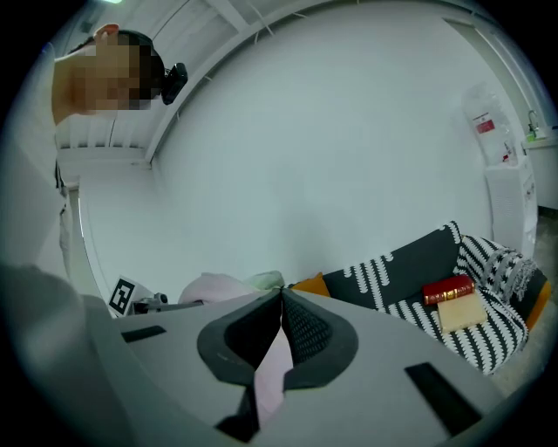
Looking through the camera, the spot at x=336, y=190 is about 73.2 cm away.
The spot at x=240, y=277 lies at roughly 108.8 cm from the camera.
In camera coordinates, the spot at x=291, y=183 has a depth of 82.2 cm.
